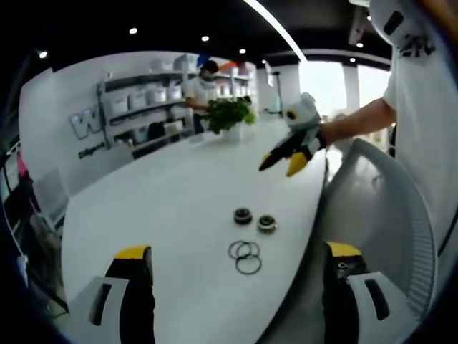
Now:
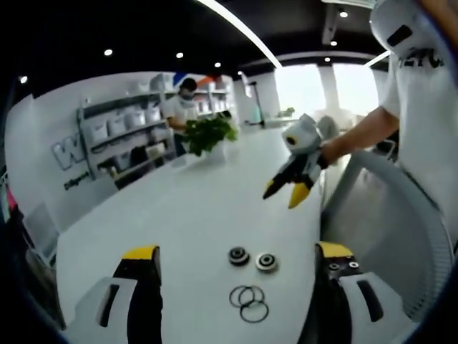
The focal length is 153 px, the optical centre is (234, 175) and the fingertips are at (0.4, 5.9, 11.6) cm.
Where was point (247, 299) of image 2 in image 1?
[244, 253]
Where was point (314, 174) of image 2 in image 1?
[312, 146]
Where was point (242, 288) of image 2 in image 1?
[241, 243]
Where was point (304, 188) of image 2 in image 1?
[302, 158]
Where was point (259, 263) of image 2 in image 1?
[260, 222]
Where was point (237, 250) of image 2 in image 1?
[242, 210]
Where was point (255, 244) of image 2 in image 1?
[258, 207]
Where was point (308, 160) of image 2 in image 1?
[307, 134]
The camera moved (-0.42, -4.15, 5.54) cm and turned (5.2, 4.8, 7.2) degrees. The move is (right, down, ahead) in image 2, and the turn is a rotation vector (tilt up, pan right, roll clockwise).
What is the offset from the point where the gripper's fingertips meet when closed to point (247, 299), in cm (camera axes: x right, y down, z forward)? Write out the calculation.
Same point in image 1: (244, 253)
Lens distortion: too large to triangulate
Depth: about 19.4 cm
Right of the camera: about 2.2 cm
Down from the camera: about 20.9 cm
From the fingertips = (right, down, depth) - fingertips = (2.2, 20.9, 19.4) - (0.4, 5.9, 11.6) = (1.8, 15.0, 7.8) cm
Would closing now pinch that exact spot? no
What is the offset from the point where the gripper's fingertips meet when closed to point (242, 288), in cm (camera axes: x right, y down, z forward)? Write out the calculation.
Same point in image 1: (241, 243)
Lens distortion: too large to triangulate
Depth: about 21.7 cm
Right of the camera: about 1.4 cm
Down from the camera: about 20.0 cm
From the fingertips = (right, down, depth) - fingertips = (1.4, 20.0, 21.7) - (0.4, 5.9, 11.6) = (1.0, 14.1, 10.1) cm
Would closing now pinch that exact spot? no
